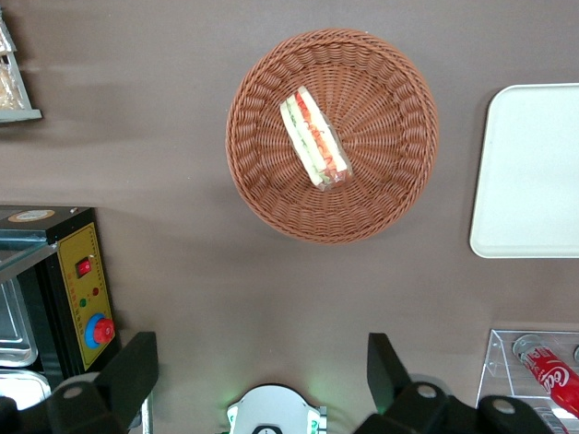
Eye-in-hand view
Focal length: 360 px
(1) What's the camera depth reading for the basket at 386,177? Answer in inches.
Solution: 21.4
